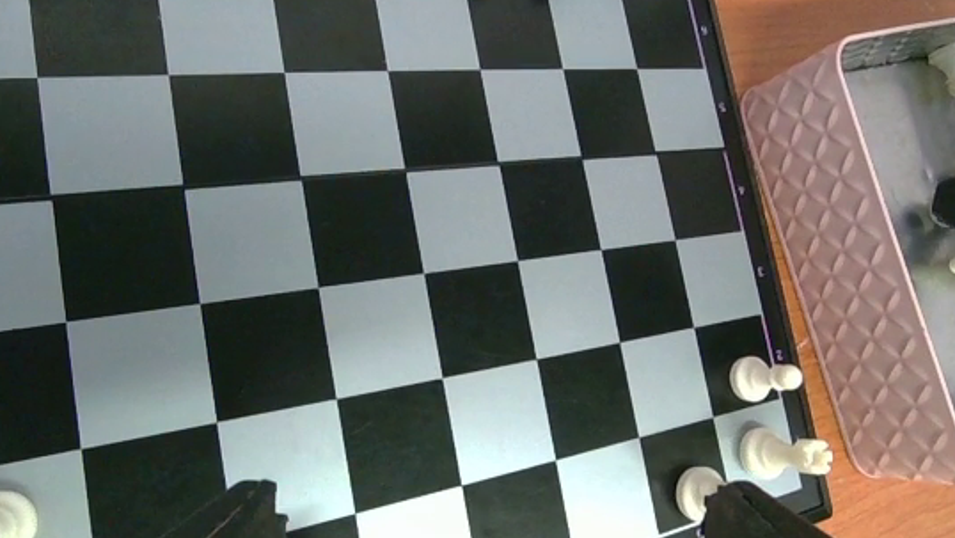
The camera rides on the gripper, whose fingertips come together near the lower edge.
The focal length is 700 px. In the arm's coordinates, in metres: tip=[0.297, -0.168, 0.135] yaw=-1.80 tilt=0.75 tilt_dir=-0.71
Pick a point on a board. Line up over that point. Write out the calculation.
Board: at (370, 221)
Going straight down, the gripper lands at: (343, 476)
Error right in the image ≈ 0.005 m
Error up in the image ≈ 0.073 m
Image right, in the arm's axes = (cos(yaw), sin(yaw)) = (cos(-1.80), sin(-1.80)) = (-0.227, -0.974)
Image up, in the arm's axes = (-sin(yaw), cos(yaw)) = (0.974, -0.227)
Move = error right × image right + error up × image up = 0.005 × (-0.227, -0.974) + 0.073 × (0.974, -0.227) = (0.070, -0.021) m
Target = tip + move = (0.297, -0.168) + (0.070, -0.021) = (0.367, -0.189) m
Length of the move = √(0.070² + (-0.021)²) = 0.073 m
Lined up before the move (within 0.02 m)? 0.073 ≥ 0.02, so no
